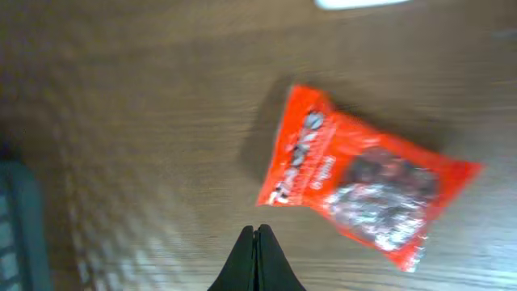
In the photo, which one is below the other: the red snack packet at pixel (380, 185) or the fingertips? The fingertips
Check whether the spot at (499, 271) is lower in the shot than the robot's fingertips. Yes
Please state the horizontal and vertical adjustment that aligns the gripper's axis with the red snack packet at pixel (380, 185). 10.1 centimetres to the right, 5.2 centimetres down
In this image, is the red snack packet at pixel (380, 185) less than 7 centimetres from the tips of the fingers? No
